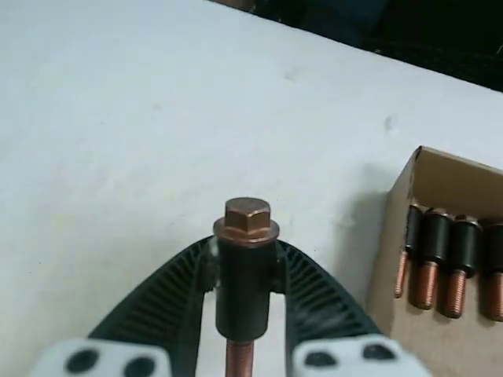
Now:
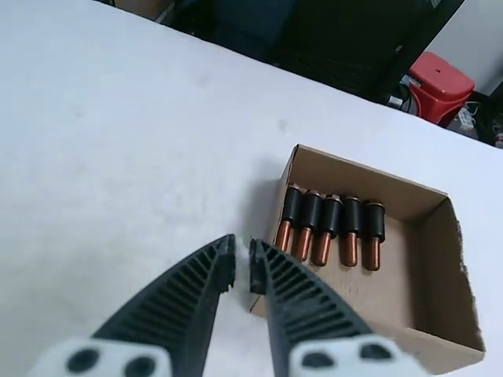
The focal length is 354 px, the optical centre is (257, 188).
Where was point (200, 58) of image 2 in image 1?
[289, 48]
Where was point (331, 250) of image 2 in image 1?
[467, 296]
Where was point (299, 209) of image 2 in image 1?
[418, 234]
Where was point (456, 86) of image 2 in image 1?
out of view
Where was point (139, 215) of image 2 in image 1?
hidden
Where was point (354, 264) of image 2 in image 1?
[501, 318]
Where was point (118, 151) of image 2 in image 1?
[193, 153]
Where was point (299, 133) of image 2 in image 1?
[413, 134]
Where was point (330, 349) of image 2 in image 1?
on the gripper
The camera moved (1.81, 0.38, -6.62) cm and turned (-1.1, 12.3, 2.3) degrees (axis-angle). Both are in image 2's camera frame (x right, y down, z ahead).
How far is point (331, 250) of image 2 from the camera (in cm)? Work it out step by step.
In image 1: (467, 296)
Lens distortion: small
Without the rotation = (467, 296) rotated by (1.1, -12.3, -2.3) degrees = (377, 273)
Shift in x = 377 - 331 = 46 px
Pixels from centre = 377 - 257 = 120 px
Depth = (focal length * move right - pixels from centre * move ahead) / shift = (354 * 1.81 - 120 * (-6.62)) / 46 = (640.74 - (-794.4)) / 46 = 1435.14 / 46 = 31.2 cm
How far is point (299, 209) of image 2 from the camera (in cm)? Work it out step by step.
In image 1: (418, 234)
Lens distortion: small
Without the rotation = (418, 234) rotated by (1.1, -12.3, -2.3) degrees = (334, 220)
Shift in x = 334 - 299 = 35 px
Pixels from centre = 334 - 257 = 77 px
Depth = (focal length * move right - pixels from centre * move ahead) / shift = (354 * 1.81 - 77 * (-6.62)) / 35 = (640.74 - (-509.74)) / 35 = 1150.48 / 35 = 32.9 cm
